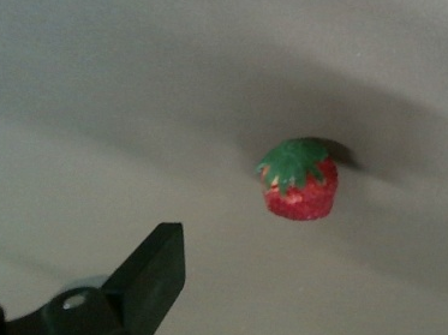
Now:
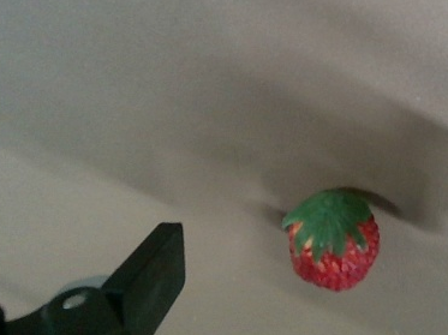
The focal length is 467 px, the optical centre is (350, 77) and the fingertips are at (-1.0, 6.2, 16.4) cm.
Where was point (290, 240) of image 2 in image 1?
[262, 184]
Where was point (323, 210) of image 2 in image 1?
[286, 154]
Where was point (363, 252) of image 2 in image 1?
[321, 185]
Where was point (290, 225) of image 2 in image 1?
[260, 169]
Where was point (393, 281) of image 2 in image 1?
[358, 217]
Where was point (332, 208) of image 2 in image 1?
[293, 151]
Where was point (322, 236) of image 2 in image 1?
[285, 174]
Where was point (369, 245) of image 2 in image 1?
[326, 180]
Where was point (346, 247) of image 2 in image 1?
[306, 182]
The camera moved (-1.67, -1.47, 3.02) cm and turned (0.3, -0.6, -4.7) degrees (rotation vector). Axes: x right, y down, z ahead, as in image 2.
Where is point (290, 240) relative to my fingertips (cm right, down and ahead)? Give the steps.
Match in image 1: (262, 184)
Lens distortion: small
Corrected for the turn = (262, 184) rotated by (-0.3, 0.6, 4.7) degrees = (258, 179)
Shift in y = 179 − 240 = -61 px
Pixels from centre = 179 − 77 = 102 px
Depth = (focal length × move down − pixels from centre × move ahead) / shift = (467 × (-1.47) − 102 × 3.02) / (-61) = (-686.49 − 308.04) / (-61) = -994.53 / (-61) = 16.3 cm
Right of the camera = (x − centre x) × depth / focal length = (290 − 350) × 16.3 / 467 = -2.1 cm
Down from the camera = (y − centre y) × depth / focal length = (240 − 77) × 16.3 / 467 = 5.7 cm
From the fingertips = (right, down, depth) − fingertips = (-2.1, 5.7, 16.3) − (-1.0, 6.2, 16.4) = (-1.1, -0.5, -0.1) cm
Would closing now pinch that exact spot? yes
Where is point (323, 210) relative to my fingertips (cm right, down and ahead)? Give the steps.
Match in image 1: (286, 154)
Lens distortion: small
Corrected for the turn = (286, 154) rotated by (-0.3, 0.6, 4.7) degrees = (285, 151)
Shift in y = 151 − 210 = -59 px
Pixels from centre = 151 − 77 = 74 px
Depth = (focal length × move down − pixels from centre × move ahead) / shift = (467 × (-1.47) − 74 × 3.02) / (-59) = (-686.49 − 223.48) / (-59) = -909.97 / (-59) = 15.4 cm
Right of the camera = (x − centre x) × depth / focal length = (323 − 350) × 15.4 / 467 = -0.9 cm
Down from the camera = (y − centre y) × depth / focal length = (210 − 77) × 15.4 / 467 = 4.4 cm
From the fingertips = (right, down, depth) − fingertips = (-0.9, 4.4, 15.4) − (-1.0, 6.2, 16.4) = (0.1, -1.8, -1.0) cm
Would closing now pinch that exact spot? no
